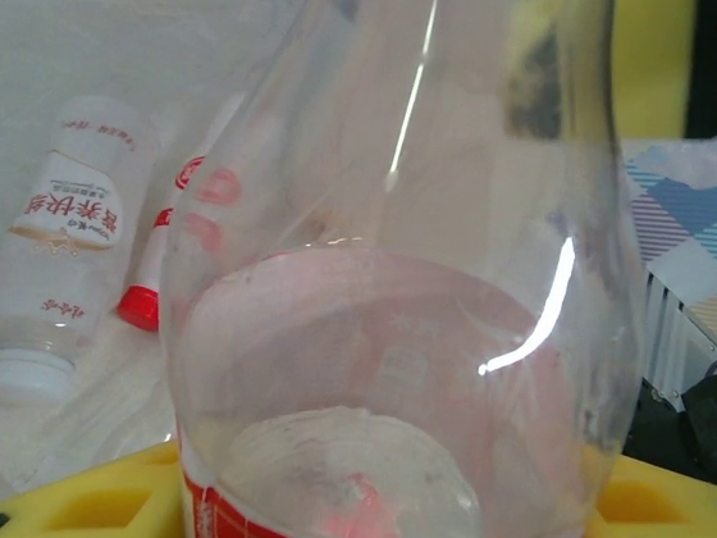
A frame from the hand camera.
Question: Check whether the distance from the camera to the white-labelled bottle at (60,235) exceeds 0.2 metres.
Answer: yes

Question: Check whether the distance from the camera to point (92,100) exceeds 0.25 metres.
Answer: yes

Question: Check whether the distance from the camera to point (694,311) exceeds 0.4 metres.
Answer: yes

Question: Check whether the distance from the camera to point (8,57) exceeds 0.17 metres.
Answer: yes

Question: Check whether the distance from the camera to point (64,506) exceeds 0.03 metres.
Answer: yes

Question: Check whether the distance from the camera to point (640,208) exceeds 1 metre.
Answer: no

